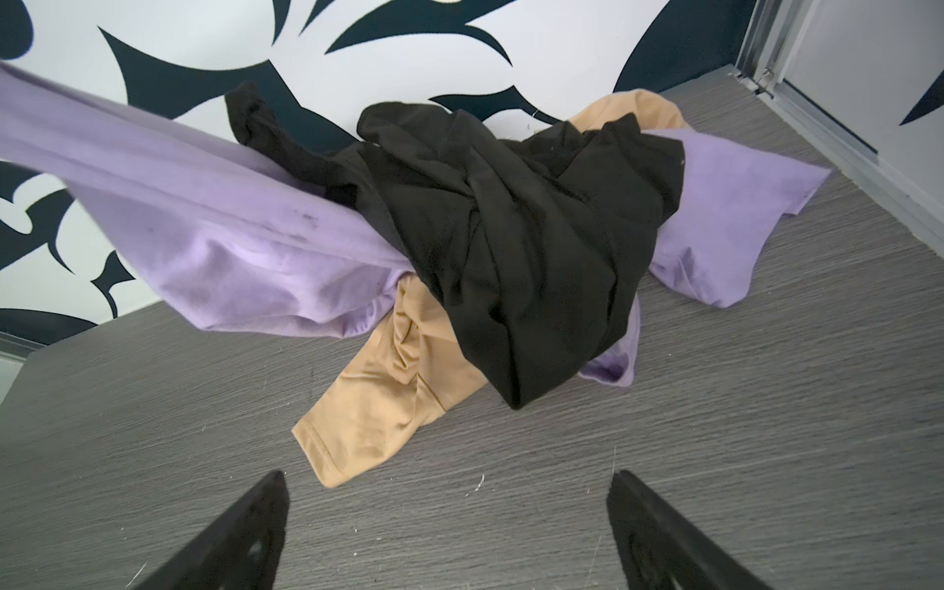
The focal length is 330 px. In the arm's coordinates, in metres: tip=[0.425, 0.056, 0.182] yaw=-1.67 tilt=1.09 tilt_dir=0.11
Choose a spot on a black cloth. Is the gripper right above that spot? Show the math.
Black cloth: pixel (510, 229)
Going straight down, the gripper lands at: (539, 510)
Gap right in the picture ≈ 0.020 m (as if seen from straight overhead; perspective puts the point's pixel left of the landing spot)
Gap up in the picture ≈ 0.136 m
Picture right, in the arm's axes = (cos(yaw), sin(yaw)) = (cos(-1.67), sin(-1.67)) = (-0.099, -0.995)
Picture up, in the arm's axes = (-sin(yaw), cos(yaw)) = (0.995, -0.099)
Move = gap right * picture right + gap up * picture up = 0.020 * (-0.099, -0.995) + 0.136 * (0.995, -0.099) = (0.133, -0.033) m
Goal = tip + move = (0.425, 0.056) + (0.133, -0.033) = (0.558, 0.023) m
Length of the move = sqrt(0.133^2 + (-0.033)^2) = 0.137 m
Lined up (within 0.02 m)? 0.137 >= 0.02, so no
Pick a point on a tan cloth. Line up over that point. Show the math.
Tan cloth: pixel (389, 409)
Going straight down, the gripper lands at: (539, 510)
Gap right in the picture ≈ -0.114 m
Gap up in the picture ≈ 0.071 m
Picture right, in the arm's axes = (cos(yaw), sin(yaw)) = (cos(-1.67), sin(-1.67)) = (-0.099, -0.995)
Picture up, in the arm's axes = (-sin(yaw), cos(yaw)) = (0.995, -0.099)
Move = gap right * picture right + gap up * picture up = -0.114 * (-0.099, -0.995) + 0.071 * (0.995, -0.099) = (0.082, 0.106) m
Goal = tip + move = (0.425, 0.056) + (0.082, 0.106) = (0.507, 0.162) m
Length of the move = sqrt(0.082^2 + 0.106^2) = 0.134 m
Already lined up (within 0.02 m)? 0.134 >= 0.02, so no
